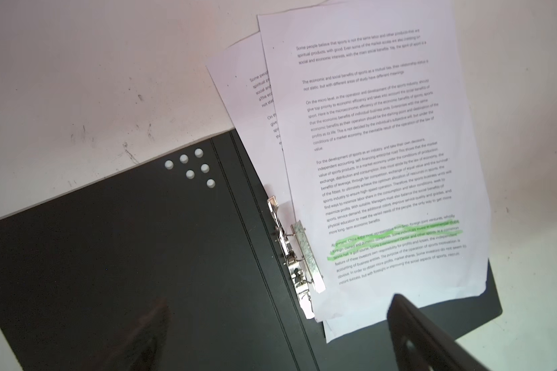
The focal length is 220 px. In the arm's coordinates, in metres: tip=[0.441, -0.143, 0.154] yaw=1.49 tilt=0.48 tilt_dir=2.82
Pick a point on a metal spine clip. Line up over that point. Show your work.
Metal spine clip: at (303, 267)
Spot straight below the gripper: (256, 236)
Error right in the image ≈ 0.051 m
Error up in the image ≈ -0.032 m
Image right, in the arm's axes = (cos(yaw), sin(yaw)) = (cos(1.49), sin(1.49)) = (0.081, 0.997)
Image up, in the arm's axes = (-sin(yaw), cos(yaw)) = (-0.997, 0.081)
Move = error right × image right + error up × image up = 0.051 × (0.081, 0.997) + (-0.032) × (-0.997, 0.081) = (0.036, 0.048) m
New position = tip + move = (0.441, -0.143) + (0.036, 0.048) = (0.477, -0.095) m
Distance to move = √(0.036² + 0.048²) = 0.060 m
Lined up before moving (within 0.02 m)? 0.060 ≥ 0.02, so no
